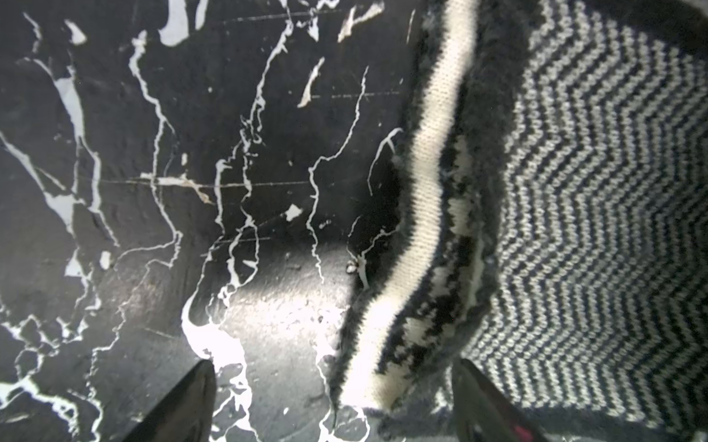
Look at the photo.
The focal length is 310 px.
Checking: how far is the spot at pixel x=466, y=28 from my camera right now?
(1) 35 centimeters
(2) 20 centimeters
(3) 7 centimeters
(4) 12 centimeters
(4) 12 centimeters
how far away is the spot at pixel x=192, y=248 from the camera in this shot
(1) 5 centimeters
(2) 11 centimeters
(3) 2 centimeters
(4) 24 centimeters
(2) 11 centimeters
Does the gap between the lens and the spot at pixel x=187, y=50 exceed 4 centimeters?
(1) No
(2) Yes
(2) Yes
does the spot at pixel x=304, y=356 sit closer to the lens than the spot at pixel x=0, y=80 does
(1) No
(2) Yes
(1) No
